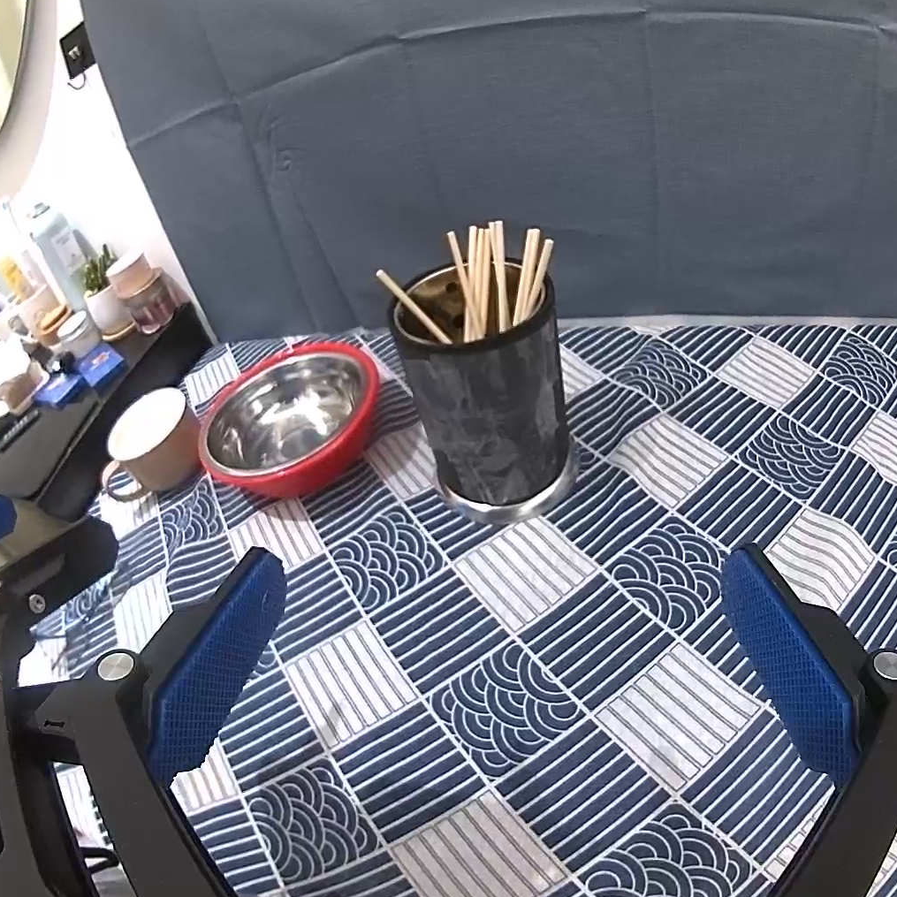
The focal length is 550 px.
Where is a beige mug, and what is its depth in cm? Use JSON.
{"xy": [151, 443], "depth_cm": 44.5}
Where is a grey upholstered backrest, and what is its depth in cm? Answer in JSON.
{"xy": [764, 60], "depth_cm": 34.6}
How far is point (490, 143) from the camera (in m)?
0.451
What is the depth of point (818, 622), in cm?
7.9
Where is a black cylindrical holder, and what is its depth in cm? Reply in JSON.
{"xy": [490, 399], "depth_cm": 33.0}
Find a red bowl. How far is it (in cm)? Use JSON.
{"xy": [313, 471], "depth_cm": 40.9}
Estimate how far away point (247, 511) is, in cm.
45.1
